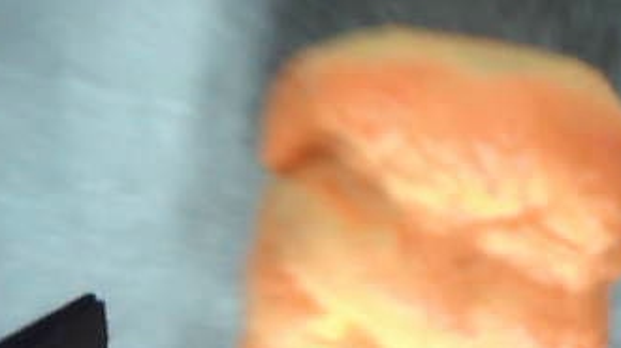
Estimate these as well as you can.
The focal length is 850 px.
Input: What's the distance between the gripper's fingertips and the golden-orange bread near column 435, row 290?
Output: 0.006 meters
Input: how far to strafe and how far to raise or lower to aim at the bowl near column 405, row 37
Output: There isn't a bowl in this view.
